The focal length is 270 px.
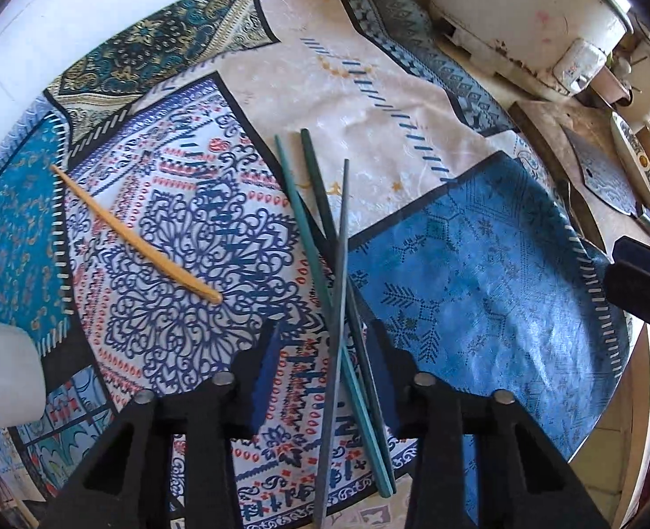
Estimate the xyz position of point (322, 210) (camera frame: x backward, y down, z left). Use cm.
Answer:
(-15.5, -3.1, 0.2)

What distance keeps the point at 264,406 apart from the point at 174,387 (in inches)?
3.31

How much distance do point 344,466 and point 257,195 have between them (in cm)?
16.6

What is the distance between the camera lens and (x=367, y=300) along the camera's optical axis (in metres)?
0.147

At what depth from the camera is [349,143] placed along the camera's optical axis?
0.171 metres

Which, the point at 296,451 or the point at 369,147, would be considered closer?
the point at 296,451

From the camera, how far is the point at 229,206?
0.152 meters

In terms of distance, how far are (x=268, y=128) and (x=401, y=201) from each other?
0.103 meters

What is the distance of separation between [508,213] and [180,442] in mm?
272

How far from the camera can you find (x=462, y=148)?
17.5cm

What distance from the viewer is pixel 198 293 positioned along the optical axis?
13.7 centimetres

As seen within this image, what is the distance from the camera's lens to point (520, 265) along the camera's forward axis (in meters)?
0.161

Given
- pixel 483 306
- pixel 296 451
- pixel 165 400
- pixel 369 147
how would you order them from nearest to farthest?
pixel 165 400, pixel 296 451, pixel 483 306, pixel 369 147

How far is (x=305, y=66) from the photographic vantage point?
18.9cm

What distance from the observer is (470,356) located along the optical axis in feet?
0.468

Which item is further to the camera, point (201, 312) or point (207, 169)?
point (207, 169)

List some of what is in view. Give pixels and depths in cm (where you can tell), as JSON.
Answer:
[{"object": "white cup", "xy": [0, 373]}, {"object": "single wooden chopstick", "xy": [132, 239], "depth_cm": 14.0}, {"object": "patterned cloth", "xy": [366, 89], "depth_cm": 18.7}]

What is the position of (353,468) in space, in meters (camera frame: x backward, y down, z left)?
(-0.122, 0.116, -0.016)
